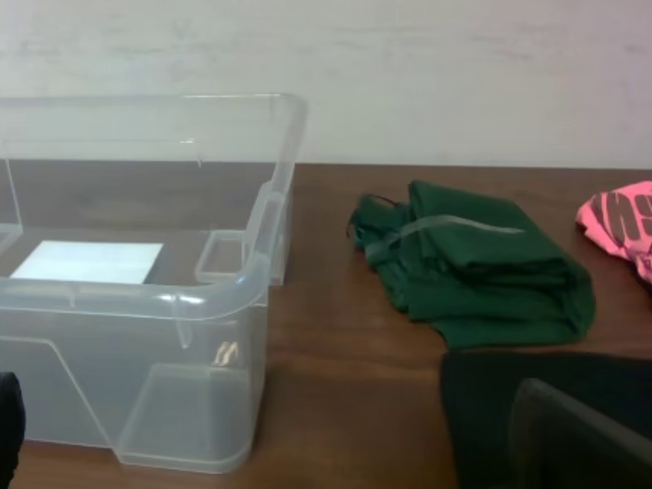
**Exercise: find the lateral displacement from the fingertips to the dark cloth at x=477, y=275. Answer in cm.**
Right: 14.3 centimeters.

**what's the forward distance to the dark cloth at x=477, y=275 from the fingertips along the approach axis
Answer in cm.**
22.5 centimeters.

